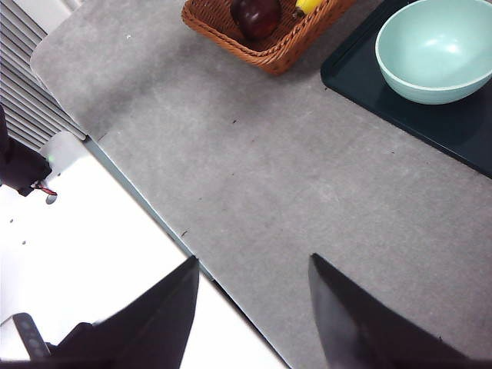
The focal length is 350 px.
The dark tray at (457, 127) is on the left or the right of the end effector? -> right
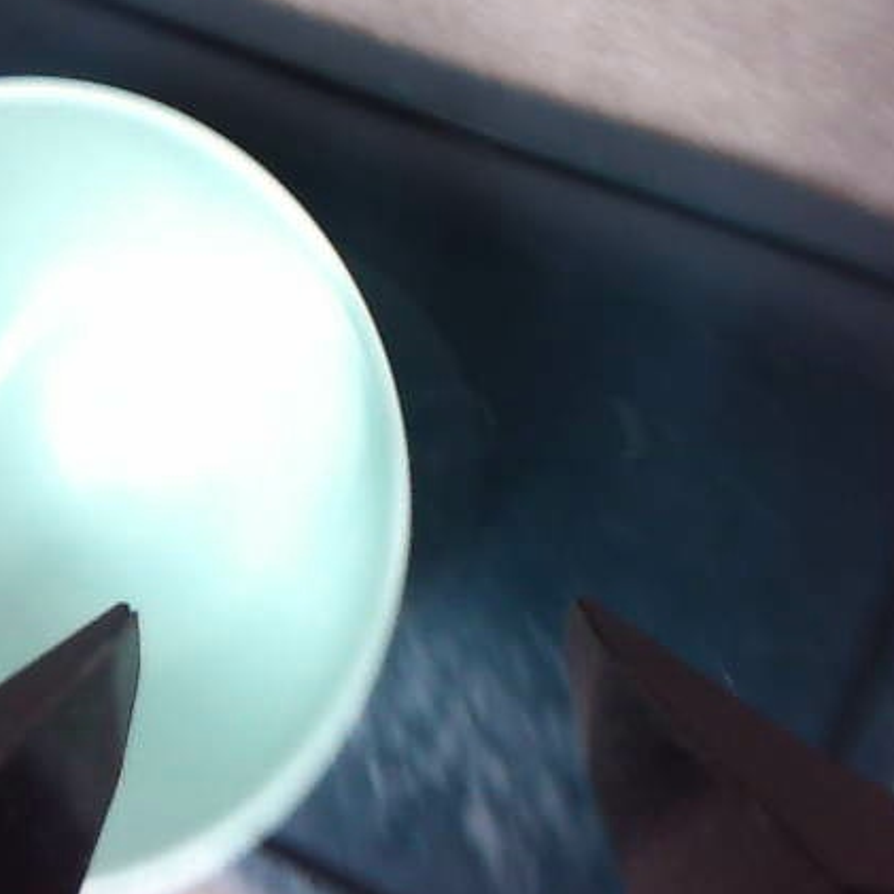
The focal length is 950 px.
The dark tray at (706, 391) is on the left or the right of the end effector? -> right
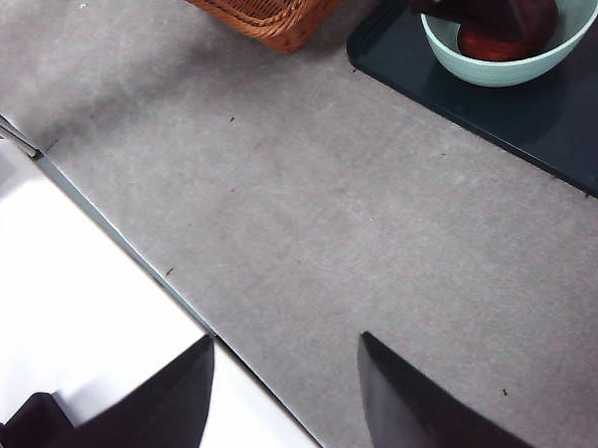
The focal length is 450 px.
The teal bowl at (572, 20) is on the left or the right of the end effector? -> right
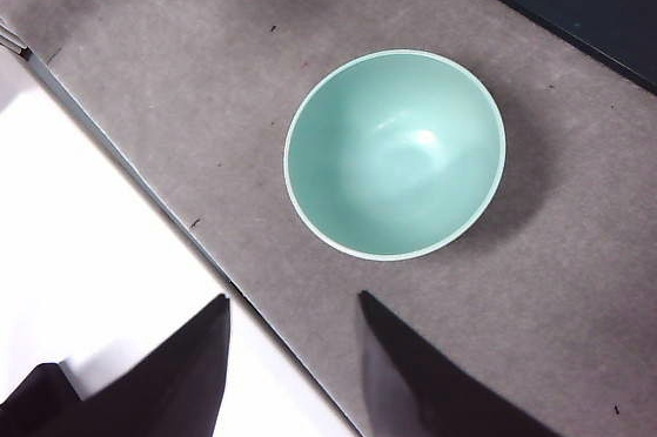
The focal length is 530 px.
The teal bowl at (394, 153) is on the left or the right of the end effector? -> right
